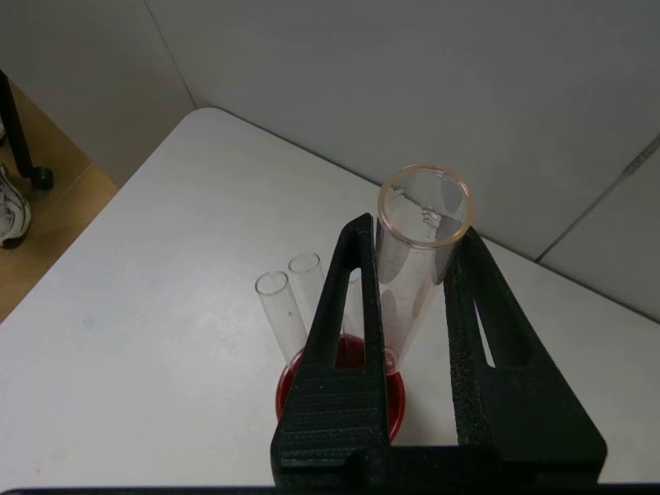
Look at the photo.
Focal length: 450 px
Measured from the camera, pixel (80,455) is 37.2 cm away.
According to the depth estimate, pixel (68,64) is 61.1 cm from the camera.
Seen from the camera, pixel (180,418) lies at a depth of 37.7 cm.
